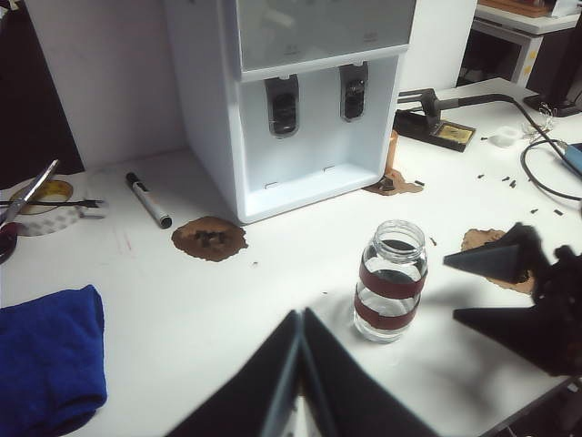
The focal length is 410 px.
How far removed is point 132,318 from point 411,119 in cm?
62.2

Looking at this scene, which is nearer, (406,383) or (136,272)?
(406,383)

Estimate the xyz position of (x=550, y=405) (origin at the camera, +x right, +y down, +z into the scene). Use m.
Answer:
(0.671, 0.495, 1.102)

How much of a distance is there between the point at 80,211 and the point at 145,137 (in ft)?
0.597

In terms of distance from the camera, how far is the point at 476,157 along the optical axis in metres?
0.742

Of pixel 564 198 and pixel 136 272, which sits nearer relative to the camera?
pixel 136 272

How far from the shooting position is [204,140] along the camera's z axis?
641mm

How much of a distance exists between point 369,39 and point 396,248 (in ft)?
0.853

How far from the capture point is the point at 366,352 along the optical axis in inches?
17.25

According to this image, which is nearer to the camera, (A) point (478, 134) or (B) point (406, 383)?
(B) point (406, 383)

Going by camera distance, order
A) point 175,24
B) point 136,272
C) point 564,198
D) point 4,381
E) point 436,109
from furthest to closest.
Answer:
1. point 436,109
2. point 564,198
3. point 175,24
4. point 136,272
5. point 4,381

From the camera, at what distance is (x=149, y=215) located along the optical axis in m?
0.619

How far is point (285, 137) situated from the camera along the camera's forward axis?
527 millimetres

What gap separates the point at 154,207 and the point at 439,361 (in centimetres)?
43.8

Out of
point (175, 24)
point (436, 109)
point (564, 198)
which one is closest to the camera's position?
point (175, 24)

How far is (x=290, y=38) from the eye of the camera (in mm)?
441

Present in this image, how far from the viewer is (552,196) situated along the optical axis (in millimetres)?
652

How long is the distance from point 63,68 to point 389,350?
0.609 meters

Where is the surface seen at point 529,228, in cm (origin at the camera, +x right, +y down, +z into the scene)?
(23.3, 0.9, 41.9)

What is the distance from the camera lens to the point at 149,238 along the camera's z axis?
580 millimetres

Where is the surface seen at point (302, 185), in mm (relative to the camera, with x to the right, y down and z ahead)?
(5, -54, 637)

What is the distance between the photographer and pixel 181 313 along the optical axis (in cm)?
47.8

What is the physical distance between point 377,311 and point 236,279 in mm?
190
